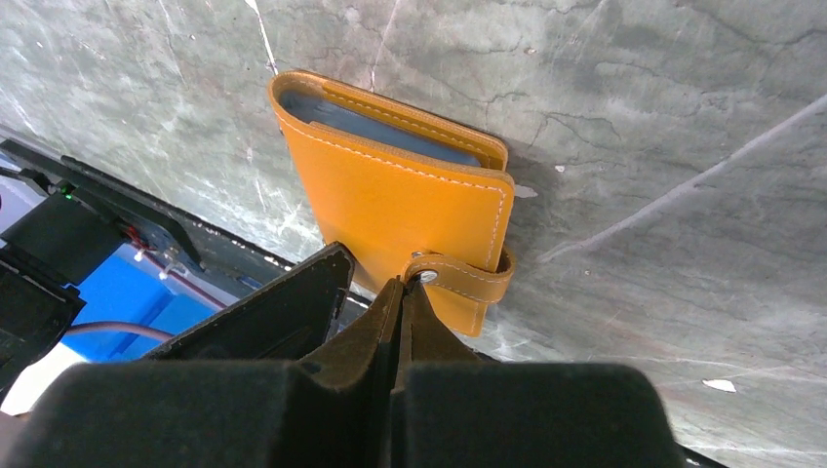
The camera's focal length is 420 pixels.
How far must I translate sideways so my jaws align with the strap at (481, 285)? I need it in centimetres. 2.4 centimetres right.
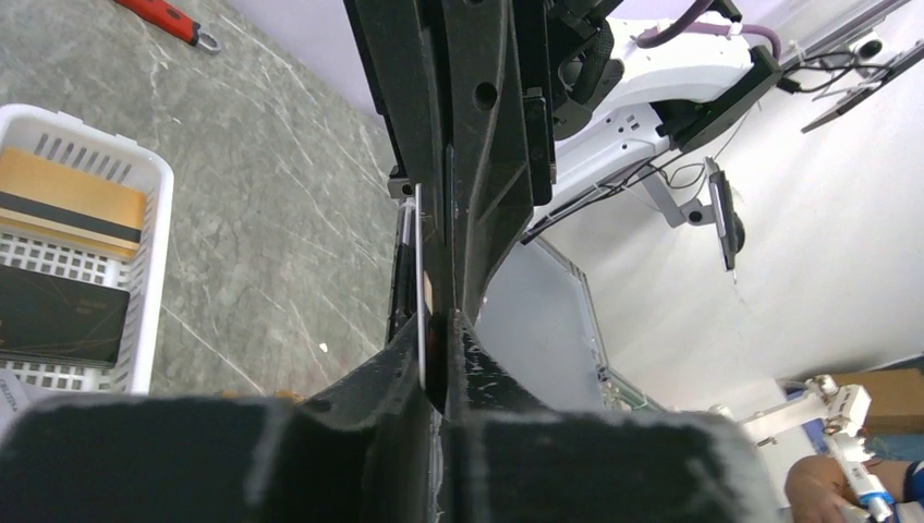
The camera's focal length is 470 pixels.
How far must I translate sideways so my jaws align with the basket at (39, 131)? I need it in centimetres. 28.9 centimetres left.
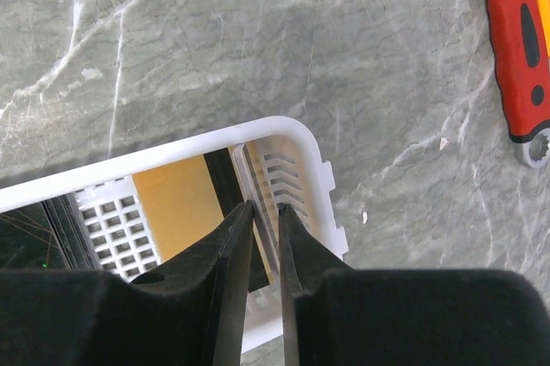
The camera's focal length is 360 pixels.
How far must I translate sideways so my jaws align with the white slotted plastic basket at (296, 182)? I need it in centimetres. 1.6 centimetres right.
